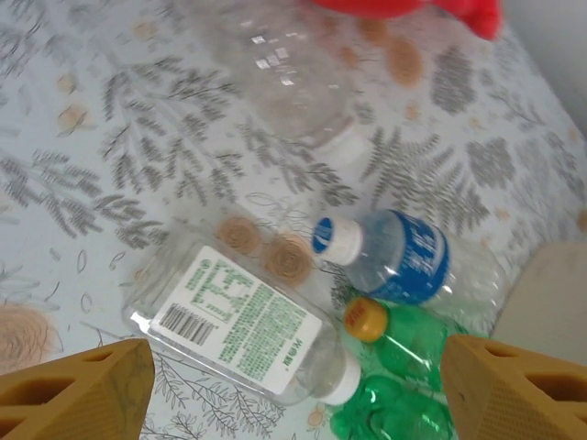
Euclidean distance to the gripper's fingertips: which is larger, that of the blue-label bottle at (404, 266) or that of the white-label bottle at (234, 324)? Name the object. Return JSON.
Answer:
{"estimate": "blue-label bottle"}
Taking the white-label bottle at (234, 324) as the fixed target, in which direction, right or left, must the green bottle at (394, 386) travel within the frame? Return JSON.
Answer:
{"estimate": "left"}
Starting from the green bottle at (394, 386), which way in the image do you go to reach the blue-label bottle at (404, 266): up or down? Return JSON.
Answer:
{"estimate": "up"}
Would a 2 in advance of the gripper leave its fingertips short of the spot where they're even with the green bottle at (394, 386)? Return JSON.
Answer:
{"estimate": true}
